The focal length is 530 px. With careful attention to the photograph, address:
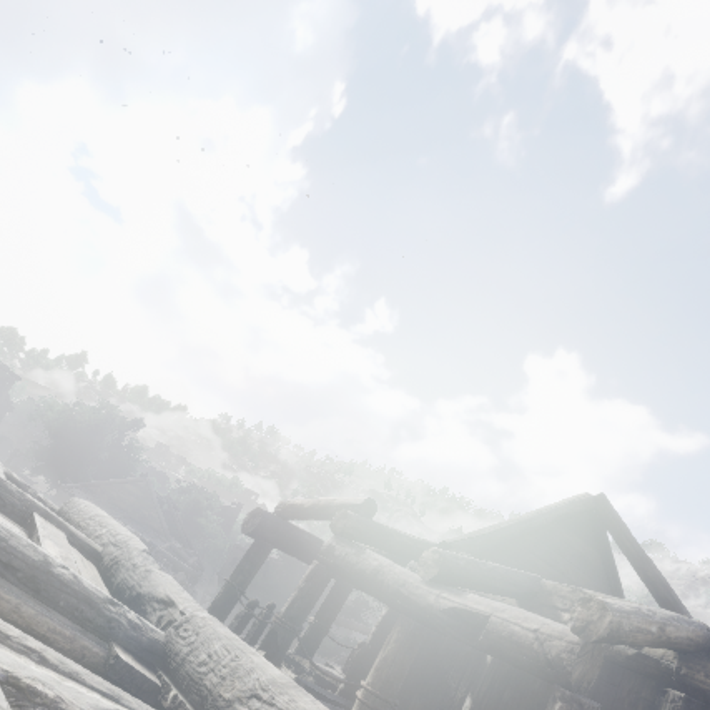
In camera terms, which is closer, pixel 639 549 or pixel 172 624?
pixel 172 624

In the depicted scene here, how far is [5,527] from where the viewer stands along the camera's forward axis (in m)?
3.28

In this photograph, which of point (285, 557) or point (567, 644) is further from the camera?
point (285, 557)

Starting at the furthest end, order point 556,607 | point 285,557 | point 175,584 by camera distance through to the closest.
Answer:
point 285,557
point 556,607
point 175,584

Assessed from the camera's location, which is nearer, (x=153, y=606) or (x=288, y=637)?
(x=153, y=606)

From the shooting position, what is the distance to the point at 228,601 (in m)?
10.2

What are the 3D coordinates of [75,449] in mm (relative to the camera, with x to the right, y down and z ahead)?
(-27422, 9462, 51160)

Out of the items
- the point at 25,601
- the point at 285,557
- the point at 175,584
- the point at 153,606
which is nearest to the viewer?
the point at 25,601

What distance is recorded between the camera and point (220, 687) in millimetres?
3192

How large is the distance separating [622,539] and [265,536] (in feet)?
28.4

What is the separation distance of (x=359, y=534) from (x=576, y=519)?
280 inches

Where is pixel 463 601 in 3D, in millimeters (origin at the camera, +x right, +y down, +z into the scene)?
(1290, 2996, 6464)

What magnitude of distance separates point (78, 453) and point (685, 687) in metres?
55.1

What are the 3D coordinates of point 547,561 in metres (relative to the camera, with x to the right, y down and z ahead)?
(4.51, 4.90, 12.66)

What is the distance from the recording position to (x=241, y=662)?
10.9 feet

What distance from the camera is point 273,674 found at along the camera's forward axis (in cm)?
327

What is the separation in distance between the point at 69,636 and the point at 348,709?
6.93m

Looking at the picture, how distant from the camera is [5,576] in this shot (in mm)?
3129

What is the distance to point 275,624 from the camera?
8.39 metres

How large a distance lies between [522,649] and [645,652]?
2298 millimetres

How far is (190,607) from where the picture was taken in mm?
4159

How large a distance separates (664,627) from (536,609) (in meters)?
2.41

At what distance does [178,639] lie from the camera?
3744 millimetres
